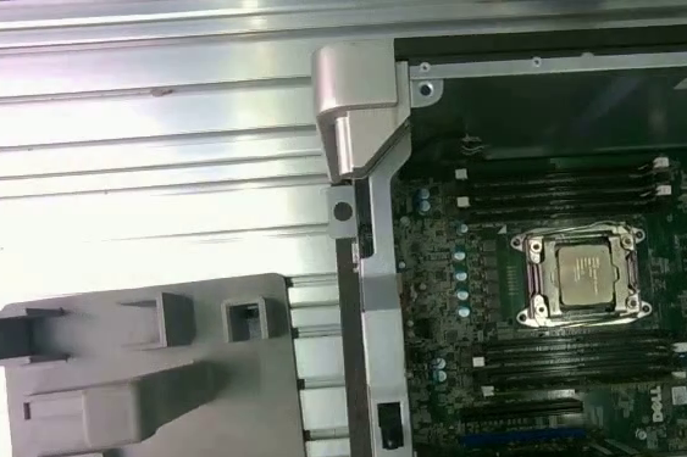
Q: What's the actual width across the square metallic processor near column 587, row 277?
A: 1.6 inches.
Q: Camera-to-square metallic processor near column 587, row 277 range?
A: 13.9 inches.
